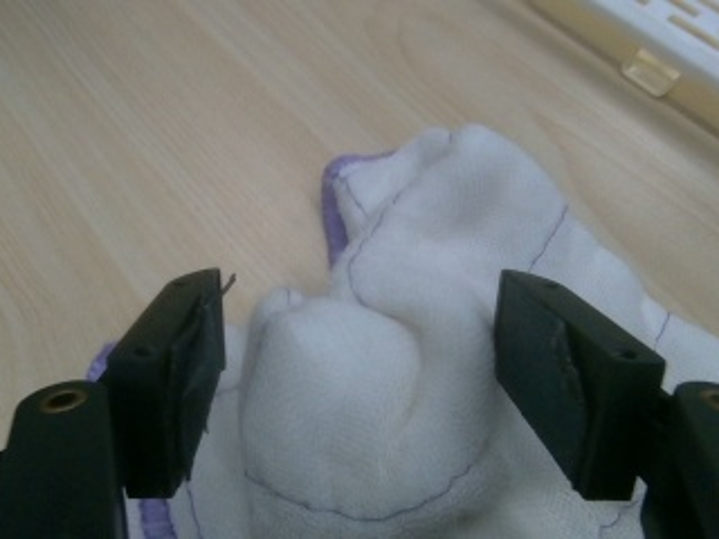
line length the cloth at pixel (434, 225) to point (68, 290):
10.9 cm
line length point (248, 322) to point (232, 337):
0.7 cm
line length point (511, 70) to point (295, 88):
8.3 cm
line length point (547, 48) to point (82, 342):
20.0 cm
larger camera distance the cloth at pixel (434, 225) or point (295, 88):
point (295, 88)
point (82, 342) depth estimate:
13.3 cm
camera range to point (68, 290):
13.9 cm
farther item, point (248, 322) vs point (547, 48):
point (547, 48)
